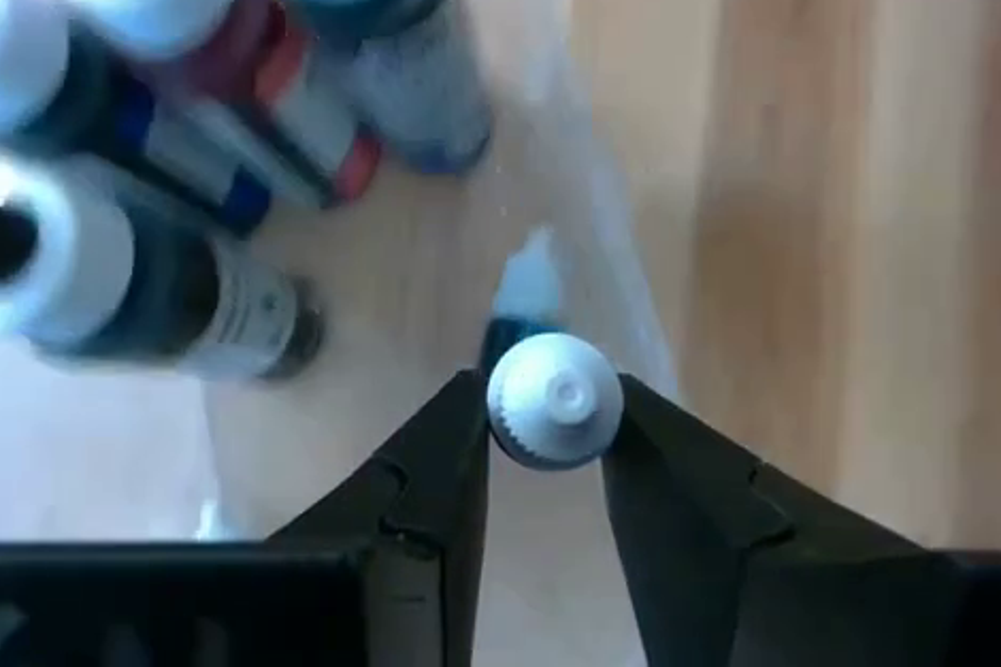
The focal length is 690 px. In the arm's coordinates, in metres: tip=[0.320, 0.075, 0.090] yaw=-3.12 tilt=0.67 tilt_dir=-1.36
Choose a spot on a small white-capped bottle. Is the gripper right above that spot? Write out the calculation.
Small white-capped bottle: pixel (552, 401)
Going straight down, the gripper lands at: (558, 411)
Error right in the picture ≈ 0.001 m
Error up in the picture ≈ -0.002 m
Picture right, in the arm's axes = (cos(yaw), sin(yaw)) = (cos(-3.12), sin(-3.12)) = (-1.000, -0.022)
Picture up, in the arm's axes = (-sin(yaw), cos(yaw)) = (0.022, -1.000)
Move = error right × picture right + error up × picture up = 0.001 × (-1.000, -0.022) + (-0.002) × (0.022, -1.000) = (-0.001, 0.002) m
Target = tip + move = (0.320, 0.075) + (-0.001, 0.002) = (0.319, 0.077) m
Distance to move = √((-0.001)² + 0.002²) = 0.002 m
Lined up (within 0.02 m)? 0.002 < 0.02, so yes
